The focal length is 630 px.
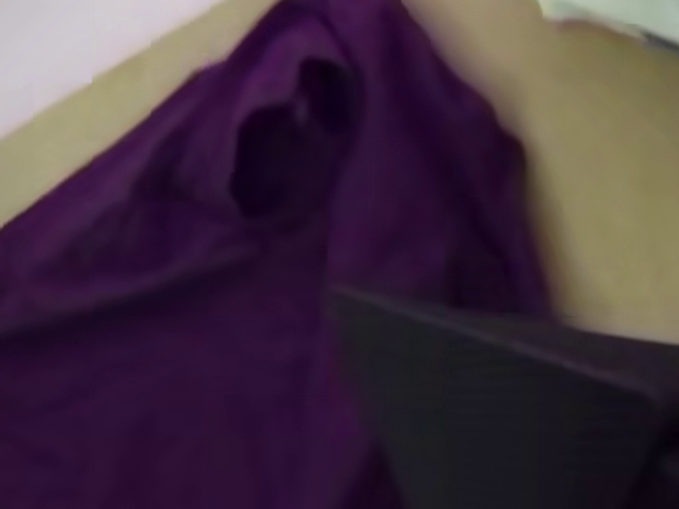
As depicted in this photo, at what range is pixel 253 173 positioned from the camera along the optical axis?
0.37m

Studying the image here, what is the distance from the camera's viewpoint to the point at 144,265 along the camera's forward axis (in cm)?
39.8

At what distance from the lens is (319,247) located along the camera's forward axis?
1.173ft

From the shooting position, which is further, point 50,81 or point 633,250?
point 50,81

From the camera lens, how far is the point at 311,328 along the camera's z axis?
362mm

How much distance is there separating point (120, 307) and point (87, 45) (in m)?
0.30

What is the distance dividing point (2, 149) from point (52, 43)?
123mm

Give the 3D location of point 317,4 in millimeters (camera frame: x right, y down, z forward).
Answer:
(-9, -145, 353)

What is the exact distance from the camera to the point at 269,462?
36.6 centimetres

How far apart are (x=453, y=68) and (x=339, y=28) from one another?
0.07 m

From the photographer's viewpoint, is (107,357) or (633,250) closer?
(633,250)

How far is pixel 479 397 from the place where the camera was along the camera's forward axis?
3.05 inches

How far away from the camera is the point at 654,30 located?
0.25 metres

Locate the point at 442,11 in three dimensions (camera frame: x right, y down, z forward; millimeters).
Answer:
(66, -137, 350)

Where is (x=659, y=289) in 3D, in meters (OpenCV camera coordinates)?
(0.168, 0.024, 0.298)

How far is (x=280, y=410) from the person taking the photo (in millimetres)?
367

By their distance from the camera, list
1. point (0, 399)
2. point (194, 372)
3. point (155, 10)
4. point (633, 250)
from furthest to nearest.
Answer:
point (155, 10), point (0, 399), point (194, 372), point (633, 250)

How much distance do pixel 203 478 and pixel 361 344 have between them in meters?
0.31

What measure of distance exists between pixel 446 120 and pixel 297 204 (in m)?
0.10

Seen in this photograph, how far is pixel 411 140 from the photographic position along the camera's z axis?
0.32 m

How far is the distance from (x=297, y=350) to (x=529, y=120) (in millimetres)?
182

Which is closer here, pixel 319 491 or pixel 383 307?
pixel 383 307

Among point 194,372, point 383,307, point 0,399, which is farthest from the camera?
point 0,399
